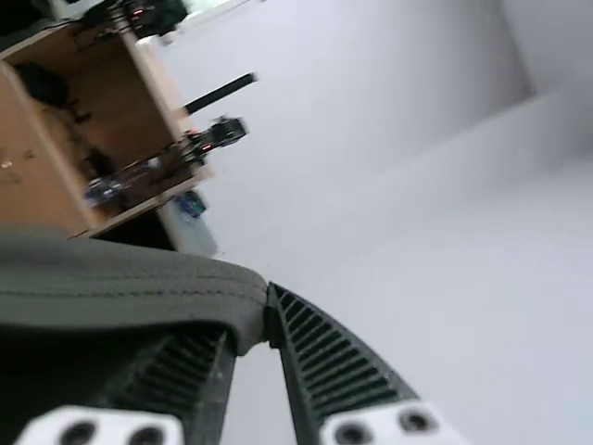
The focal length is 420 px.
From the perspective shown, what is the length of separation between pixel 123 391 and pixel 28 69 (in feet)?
3.778

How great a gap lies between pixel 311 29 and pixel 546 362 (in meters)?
1.642

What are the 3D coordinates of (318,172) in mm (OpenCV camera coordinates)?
(126, -206, 1954)

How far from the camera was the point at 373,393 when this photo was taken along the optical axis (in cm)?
8.2

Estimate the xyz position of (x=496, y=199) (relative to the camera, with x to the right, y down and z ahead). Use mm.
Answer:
(761, -64, 1567)

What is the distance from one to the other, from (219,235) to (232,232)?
2.49 inches

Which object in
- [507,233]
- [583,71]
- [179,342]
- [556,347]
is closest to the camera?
[179,342]

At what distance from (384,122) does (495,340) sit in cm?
130.2

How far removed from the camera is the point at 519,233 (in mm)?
1229

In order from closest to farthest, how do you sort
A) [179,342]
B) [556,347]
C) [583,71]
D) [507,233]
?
[179,342] → [556,347] → [507,233] → [583,71]

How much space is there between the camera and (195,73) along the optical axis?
1.898m

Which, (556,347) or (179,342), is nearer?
(179,342)

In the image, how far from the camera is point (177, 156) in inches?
41.88

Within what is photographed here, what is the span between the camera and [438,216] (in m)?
1.685

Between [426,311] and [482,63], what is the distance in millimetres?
1414

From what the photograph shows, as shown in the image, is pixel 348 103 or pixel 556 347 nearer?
pixel 556 347

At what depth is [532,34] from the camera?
1.883m

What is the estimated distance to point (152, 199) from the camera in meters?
1.088

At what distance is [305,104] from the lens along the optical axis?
75.96 inches

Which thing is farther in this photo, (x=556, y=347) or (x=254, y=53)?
(x=254, y=53)

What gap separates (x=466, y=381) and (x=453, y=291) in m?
0.341

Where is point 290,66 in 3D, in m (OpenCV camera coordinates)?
(-0.003, -0.684, 1.911)

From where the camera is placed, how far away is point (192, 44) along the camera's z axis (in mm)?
1885
